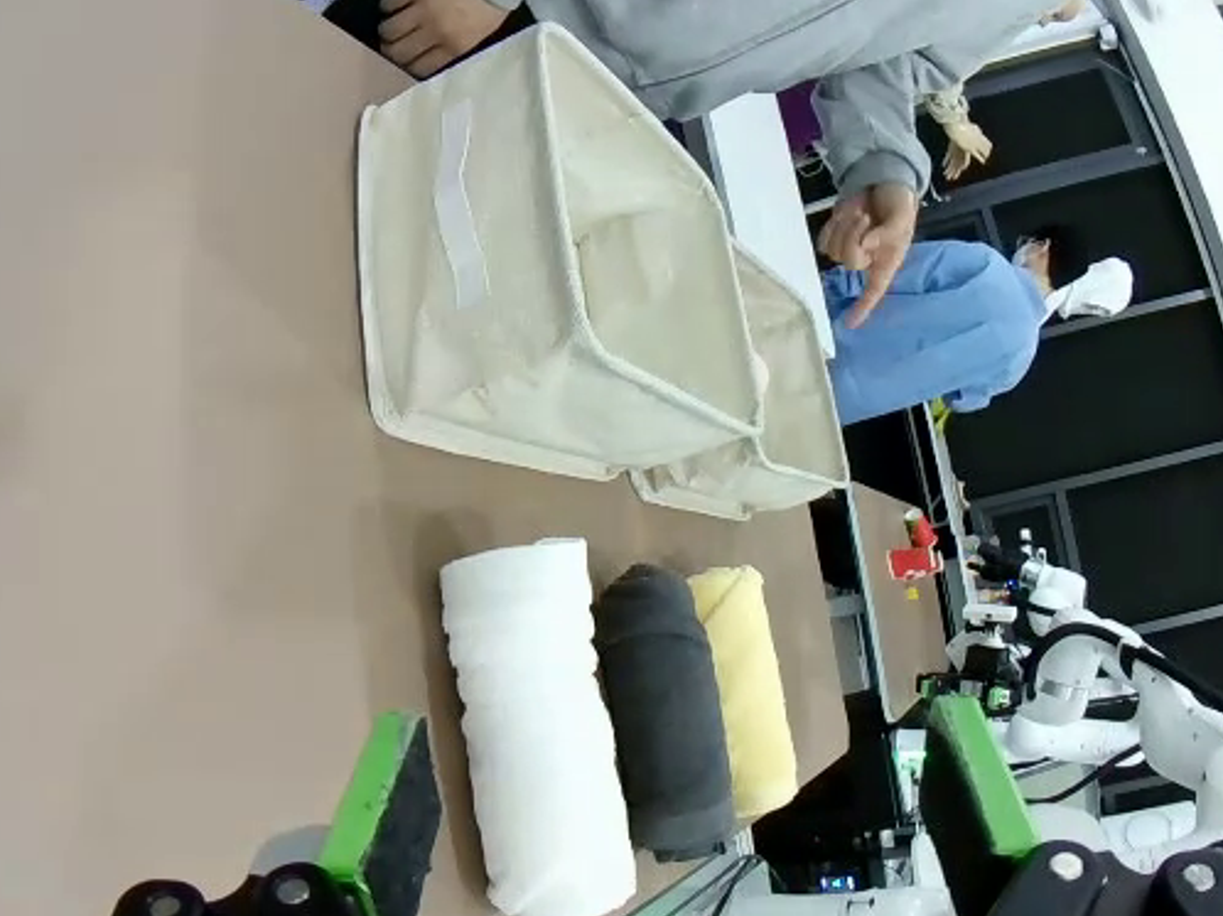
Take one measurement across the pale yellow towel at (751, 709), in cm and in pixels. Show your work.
Actual span ≈ 21.0 cm
Edge pixels: (724, 568), (771, 809)
Span in pixels = √((771 − 724)² + (809 − 568)²) = 246 px
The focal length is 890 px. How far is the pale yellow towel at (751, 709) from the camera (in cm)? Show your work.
Distance = focal length × actual span / span in pixels = 890 × 21.0 / 246 = 76.0 cm
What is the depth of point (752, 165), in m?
1.483
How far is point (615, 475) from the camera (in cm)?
70.3
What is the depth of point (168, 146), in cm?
35.7
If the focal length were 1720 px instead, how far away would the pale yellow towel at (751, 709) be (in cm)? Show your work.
Distance = focal length × actual span / span in pixels = 1720 × 21.0 / 246 = 146.8 cm
